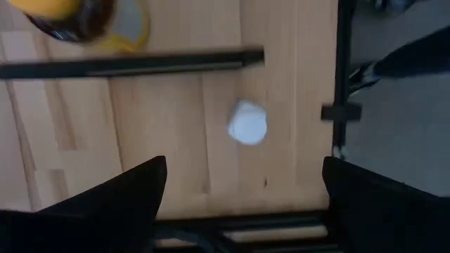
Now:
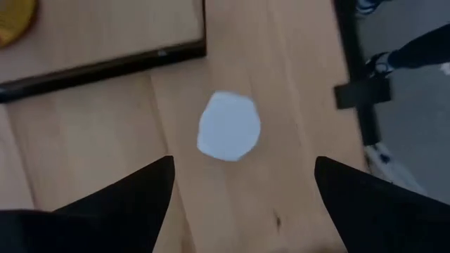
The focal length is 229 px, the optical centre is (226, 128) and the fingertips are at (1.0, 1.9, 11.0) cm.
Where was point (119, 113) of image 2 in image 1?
[178, 100]
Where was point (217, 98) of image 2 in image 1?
[244, 108]
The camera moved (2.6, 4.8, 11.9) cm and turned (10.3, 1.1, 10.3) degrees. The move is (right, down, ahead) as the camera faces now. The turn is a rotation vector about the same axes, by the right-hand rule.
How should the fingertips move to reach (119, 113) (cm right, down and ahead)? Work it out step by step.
Match in image 1: (178, 100)
Lens distortion: small
With the camera's turn undone = (178, 100) rotated by (-10.3, -1.1, -10.3) degrees = (173, 151)
Parallax in x = 173 - 119 = 54 px
Pixels from centre = 173 - 226 = -53 px
Depth = (focal length * move right - pixels from centre * move ahead) / parallax = (229 * 2.6 - (-53) * 11.9) / 54 = (595.4 - (-630.7)) / 54 = 1226.1 / 54 = 22.7 cm
Right of the camera = (x - centre x) * depth / focal length = (119 - 226) * 22.7 / 229 = -10.6 cm
Down from the camera = (y - centre y) * depth / focal length = (113 - 128) * 22.7 / 229 = -1.5 cm
From the fingertips = (right, down, depth) - fingertips = (-10.6, -1.5, 22.7) - (1.0, 1.9, 11.0) = (-11.6, -3.4, 11.7) cm
Between the fingers? no
